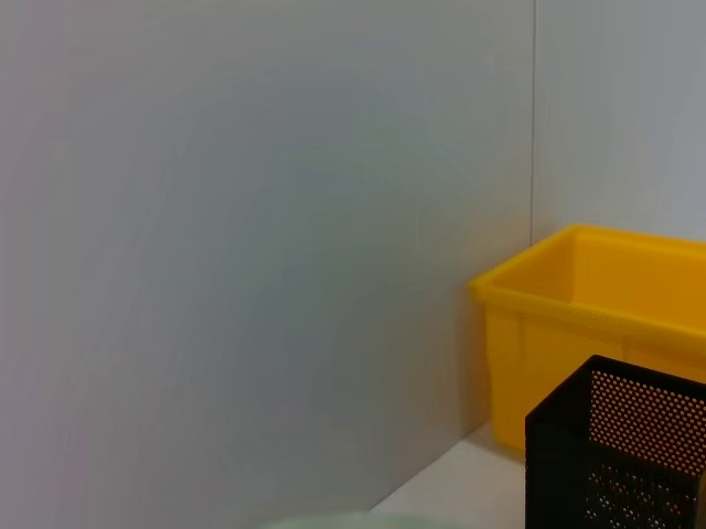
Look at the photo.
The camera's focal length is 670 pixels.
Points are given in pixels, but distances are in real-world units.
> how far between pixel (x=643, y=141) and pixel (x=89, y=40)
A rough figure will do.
49 cm.
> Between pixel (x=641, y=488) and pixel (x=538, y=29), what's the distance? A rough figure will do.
29 cm.
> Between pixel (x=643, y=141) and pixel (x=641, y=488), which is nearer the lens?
Pixel (x=641, y=488).
